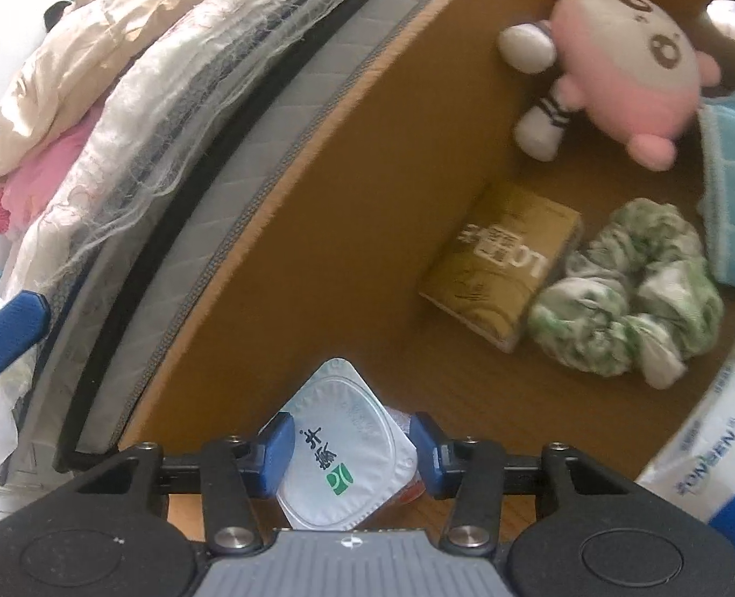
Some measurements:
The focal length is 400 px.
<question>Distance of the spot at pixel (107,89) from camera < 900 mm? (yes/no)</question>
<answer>yes</answer>
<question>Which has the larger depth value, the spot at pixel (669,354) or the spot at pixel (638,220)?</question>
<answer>spot at pixel (638,220)</answer>
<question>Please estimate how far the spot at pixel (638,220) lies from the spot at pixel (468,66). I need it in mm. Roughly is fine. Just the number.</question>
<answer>104</answer>
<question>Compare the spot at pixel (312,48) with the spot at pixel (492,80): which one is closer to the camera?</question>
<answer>spot at pixel (492,80)</answer>
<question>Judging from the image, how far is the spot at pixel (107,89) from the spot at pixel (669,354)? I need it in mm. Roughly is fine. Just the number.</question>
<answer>600</answer>
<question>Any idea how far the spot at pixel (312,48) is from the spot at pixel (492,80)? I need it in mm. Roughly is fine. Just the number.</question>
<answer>432</answer>
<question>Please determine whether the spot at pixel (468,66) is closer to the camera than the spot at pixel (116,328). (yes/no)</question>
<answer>yes</answer>
